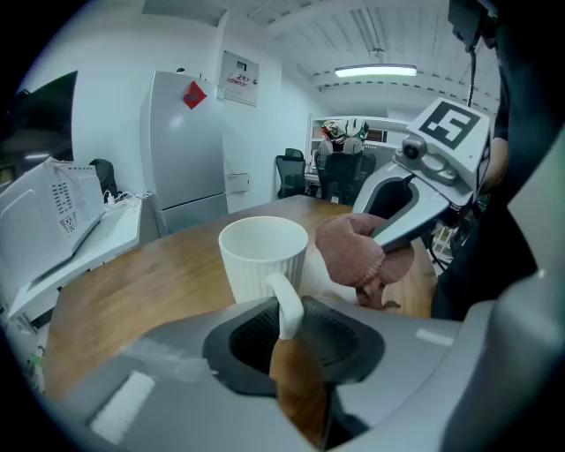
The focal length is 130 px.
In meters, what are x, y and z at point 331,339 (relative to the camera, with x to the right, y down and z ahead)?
(0.030, 0.070, 0.066)

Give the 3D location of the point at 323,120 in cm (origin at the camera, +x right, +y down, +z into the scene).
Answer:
(75.5, -205.2, 209.9)

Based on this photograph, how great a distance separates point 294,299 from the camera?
100 mm

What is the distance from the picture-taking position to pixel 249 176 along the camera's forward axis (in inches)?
58.72

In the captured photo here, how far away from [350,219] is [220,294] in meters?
0.195

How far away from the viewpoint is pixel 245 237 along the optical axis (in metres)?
0.154

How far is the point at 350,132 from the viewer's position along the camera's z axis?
65.5cm

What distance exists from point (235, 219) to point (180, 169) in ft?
2.155

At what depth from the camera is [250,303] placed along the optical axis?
0.297 feet

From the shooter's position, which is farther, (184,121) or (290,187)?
(290,187)

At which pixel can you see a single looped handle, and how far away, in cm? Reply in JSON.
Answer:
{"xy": [287, 305], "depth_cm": 9.8}

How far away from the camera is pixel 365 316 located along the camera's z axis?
0.061 m

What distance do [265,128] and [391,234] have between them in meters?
1.845

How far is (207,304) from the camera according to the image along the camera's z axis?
0.154m

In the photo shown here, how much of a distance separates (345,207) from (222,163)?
0.915 m

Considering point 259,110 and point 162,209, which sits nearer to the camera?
point 162,209

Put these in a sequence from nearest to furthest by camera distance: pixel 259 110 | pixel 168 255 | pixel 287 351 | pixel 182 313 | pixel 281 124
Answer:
pixel 287 351
pixel 182 313
pixel 168 255
pixel 259 110
pixel 281 124

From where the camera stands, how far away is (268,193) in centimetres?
183.3
